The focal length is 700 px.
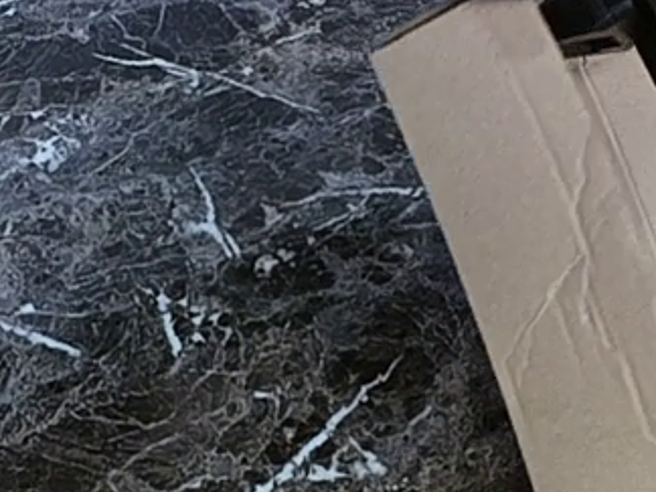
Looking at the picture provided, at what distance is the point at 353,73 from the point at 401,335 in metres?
0.212

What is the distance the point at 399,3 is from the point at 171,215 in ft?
0.977

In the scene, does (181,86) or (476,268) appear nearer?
(476,268)

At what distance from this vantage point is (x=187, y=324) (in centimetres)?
38.8

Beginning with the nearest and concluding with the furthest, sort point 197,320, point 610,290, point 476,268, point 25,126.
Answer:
point 610,290, point 476,268, point 197,320, point 25,126

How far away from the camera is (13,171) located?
0.409m

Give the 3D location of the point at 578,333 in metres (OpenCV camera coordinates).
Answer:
(0.077, 0.027, 0.205)

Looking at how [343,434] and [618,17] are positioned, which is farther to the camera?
[343,434]

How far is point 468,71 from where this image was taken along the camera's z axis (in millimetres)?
216

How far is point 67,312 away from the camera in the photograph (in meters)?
0.374

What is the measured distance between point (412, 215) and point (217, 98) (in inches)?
6.24

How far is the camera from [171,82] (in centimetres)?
47.5

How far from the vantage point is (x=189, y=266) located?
40.8 cm

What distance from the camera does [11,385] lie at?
34.4 cm

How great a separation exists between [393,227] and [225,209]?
110 mm

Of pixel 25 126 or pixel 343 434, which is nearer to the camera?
pixel 343 434

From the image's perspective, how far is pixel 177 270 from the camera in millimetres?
404

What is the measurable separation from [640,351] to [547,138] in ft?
0.232

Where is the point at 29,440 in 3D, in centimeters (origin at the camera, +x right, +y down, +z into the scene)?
(-15.4, 10.5, 33.3)

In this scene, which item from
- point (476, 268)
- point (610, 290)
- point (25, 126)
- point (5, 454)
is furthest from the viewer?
point (25, 126)

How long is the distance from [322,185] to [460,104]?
0.247 metres

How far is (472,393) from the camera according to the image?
40.8cm

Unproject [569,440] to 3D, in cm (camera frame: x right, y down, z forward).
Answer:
(7.8, 6.2, 20.8)
